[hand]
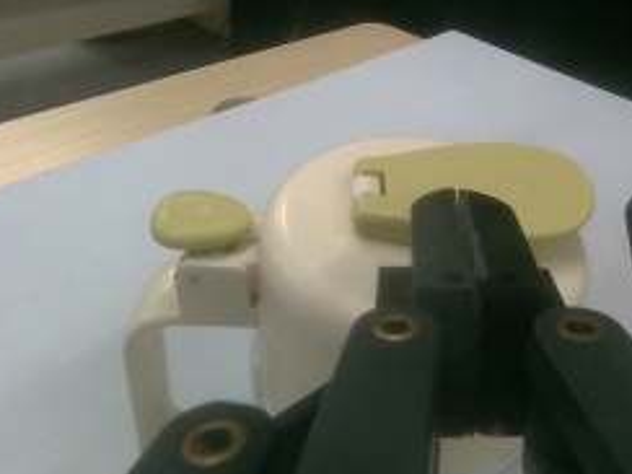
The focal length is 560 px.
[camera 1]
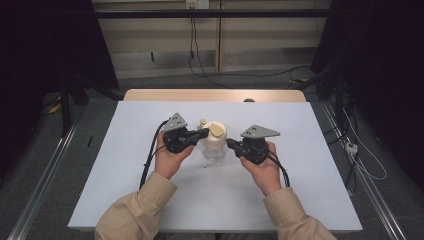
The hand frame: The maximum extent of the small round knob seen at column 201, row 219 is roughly 2 centimetres.
